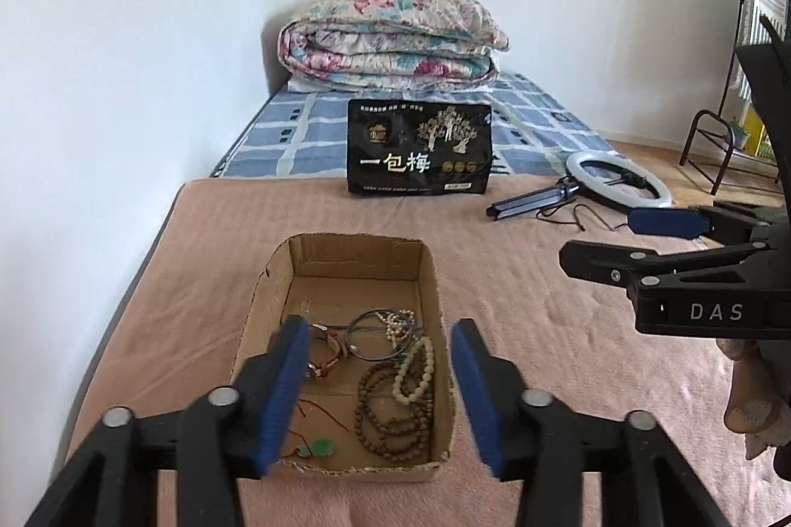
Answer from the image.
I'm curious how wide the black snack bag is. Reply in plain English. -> About 15.0 cm, judging by the image.
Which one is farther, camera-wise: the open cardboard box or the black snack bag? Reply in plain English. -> The black snack bag is further away.
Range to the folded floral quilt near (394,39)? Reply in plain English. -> Around 105.4 cm.
